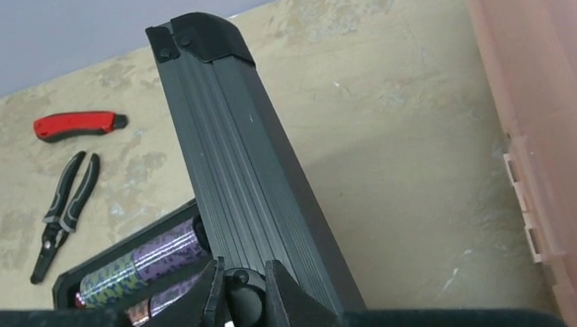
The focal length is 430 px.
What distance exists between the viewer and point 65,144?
1.907ft

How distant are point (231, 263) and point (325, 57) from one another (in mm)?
362

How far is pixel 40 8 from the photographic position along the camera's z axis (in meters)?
0.518

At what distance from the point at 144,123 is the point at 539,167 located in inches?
17.40

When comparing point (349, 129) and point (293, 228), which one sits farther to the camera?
point (349, 129)

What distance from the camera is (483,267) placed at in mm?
355

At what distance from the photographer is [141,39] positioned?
22.90 inches

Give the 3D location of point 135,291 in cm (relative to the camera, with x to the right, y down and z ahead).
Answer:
(-14.5, 12.1, 39.5)

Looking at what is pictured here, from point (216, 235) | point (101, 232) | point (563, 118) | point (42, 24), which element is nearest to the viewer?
point (216, 235)

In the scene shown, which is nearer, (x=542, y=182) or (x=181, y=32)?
(x=181, y=32)

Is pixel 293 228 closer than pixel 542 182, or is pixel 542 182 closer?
pixel 293 228

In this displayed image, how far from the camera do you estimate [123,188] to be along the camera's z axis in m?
0.517

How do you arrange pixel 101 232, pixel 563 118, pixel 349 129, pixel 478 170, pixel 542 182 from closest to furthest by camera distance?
1. pixel 563 118
2. pixel 542 182
3. pixel 478 170
4. pixel 349 129
5. pixel 101 232

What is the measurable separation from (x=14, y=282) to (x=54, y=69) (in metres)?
0.316

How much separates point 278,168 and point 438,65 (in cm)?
31.0

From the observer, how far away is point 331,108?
1.490 feet

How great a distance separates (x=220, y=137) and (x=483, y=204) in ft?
0.889

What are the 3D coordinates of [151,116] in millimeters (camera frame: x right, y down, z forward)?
(-178, -61, 542)

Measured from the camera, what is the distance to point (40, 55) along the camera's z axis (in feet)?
1.961

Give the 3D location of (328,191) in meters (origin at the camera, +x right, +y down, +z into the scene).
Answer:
(0.038, 0.027, 0.424)

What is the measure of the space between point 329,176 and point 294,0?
236 millimetres

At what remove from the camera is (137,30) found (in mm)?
568

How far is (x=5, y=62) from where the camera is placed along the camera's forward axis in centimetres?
60.4
